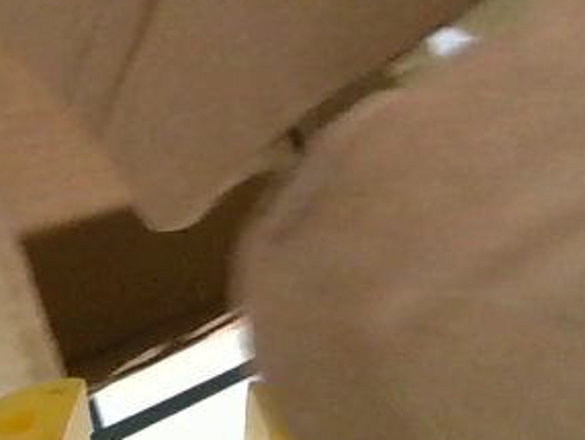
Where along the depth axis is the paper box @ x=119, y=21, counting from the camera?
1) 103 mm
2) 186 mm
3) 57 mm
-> 1
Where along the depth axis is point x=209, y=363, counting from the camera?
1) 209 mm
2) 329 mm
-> 1
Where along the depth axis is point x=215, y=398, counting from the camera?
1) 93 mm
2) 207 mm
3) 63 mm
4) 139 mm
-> 2
